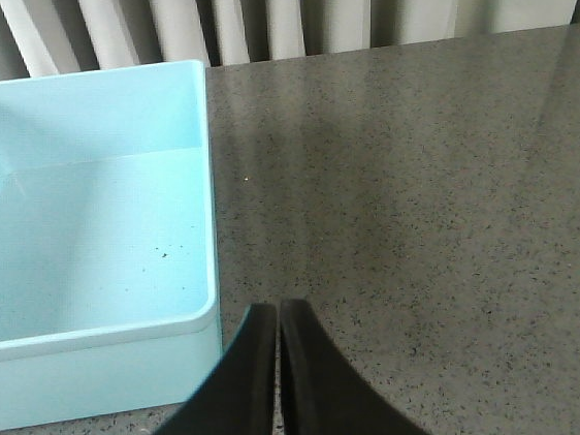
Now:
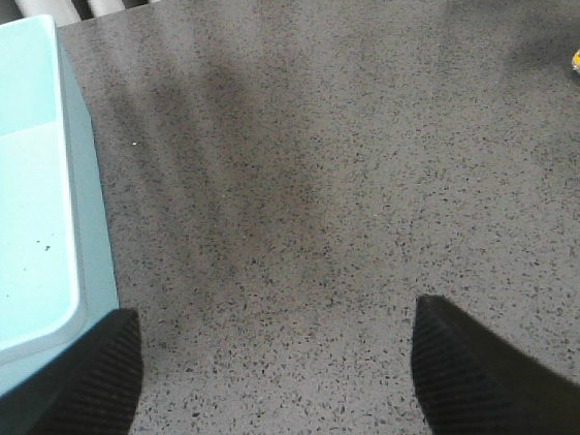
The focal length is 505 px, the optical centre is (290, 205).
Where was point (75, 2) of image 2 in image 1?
[209, 51]
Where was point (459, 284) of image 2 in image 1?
[541, 359]
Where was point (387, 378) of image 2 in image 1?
[462, 432]
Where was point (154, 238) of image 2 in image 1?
[256, 263]
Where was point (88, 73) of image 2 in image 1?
[213, 112]
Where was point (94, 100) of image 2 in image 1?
[215, 136]
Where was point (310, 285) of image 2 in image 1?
[395, 333]
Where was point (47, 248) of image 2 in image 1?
[164, 255]
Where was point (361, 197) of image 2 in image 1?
[452, 262]
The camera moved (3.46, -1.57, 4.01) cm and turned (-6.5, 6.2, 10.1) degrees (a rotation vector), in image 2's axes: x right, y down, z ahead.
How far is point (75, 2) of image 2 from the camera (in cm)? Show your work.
Match in image 1: (209, 51)
Lens distortion: small
With the camera's turn undone = (209, 51) rotated by (6.5, -6.2, -10.1) degrees = (114, 4)
Parallax in x = 114 - 75 = 39 px
Pixels from centre = 114 - 290 = -176 px
Depth = (focal length * move right - pixels from centre * move ahead) / parallax = (505 * 3.46 - (-176) * 4.01) / 39 = (1747.3 - (-705.76)) / 39 = 2453.06 / 39 = 62.9 cm
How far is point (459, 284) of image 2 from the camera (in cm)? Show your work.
Match in image 1: (541, 359)
Lens distortion: small
With the camera's turn undone = (541, 359) rotated by (6.5, -6.2, -10.1) degrees = (488, 255)
Parallax in x = 488 - 459 = 29 px
Pixels from centre = 488 - 290 = 198 px
Depth = (focal length * move right - pixels from centre * move ahead) / parallax = (505 * 3.46 - 198 * 4.01) / 29 = (1747.3 - 793.98) / 29 = 953.32 / 29 = 32.9 cm
